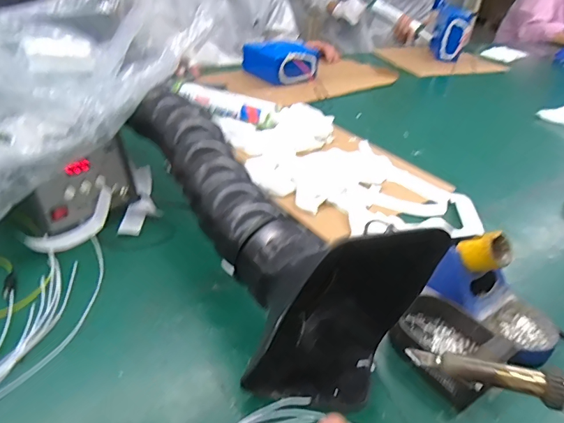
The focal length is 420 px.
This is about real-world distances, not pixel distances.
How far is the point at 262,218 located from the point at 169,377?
0.521ft

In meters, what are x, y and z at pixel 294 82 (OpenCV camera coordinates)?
(0.029, -0.301, 0.987)

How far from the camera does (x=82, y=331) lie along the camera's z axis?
0.407 metres

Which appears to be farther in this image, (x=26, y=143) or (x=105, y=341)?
(x=26, y=143)

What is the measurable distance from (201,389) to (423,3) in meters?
1.542

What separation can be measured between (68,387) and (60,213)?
0.723 ft

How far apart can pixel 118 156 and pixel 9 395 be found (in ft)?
1.012

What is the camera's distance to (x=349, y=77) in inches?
44.97

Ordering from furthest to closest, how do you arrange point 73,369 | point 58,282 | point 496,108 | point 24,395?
point 496,108 > point 58,282 > point 73,369 > point 24,395

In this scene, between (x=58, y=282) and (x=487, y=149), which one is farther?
(x=487, y=149)

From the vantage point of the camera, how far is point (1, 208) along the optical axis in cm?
44.1

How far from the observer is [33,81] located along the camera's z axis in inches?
18.34

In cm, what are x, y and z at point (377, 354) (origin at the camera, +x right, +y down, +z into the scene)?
(8.9, 13.4, 39.6)

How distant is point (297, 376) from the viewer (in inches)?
14.13

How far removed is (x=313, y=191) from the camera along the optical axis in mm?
606

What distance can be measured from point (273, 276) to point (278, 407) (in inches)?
4.08

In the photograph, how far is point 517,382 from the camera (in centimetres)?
19.9

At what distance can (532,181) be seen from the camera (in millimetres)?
1242

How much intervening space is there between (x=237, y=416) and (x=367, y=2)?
1.572 meters

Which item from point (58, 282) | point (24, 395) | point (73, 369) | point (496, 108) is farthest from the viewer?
point (496, 108)

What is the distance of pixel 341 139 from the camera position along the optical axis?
784mm

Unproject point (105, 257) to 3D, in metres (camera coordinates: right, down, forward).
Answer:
(-0.201, 0.053, 0.482)
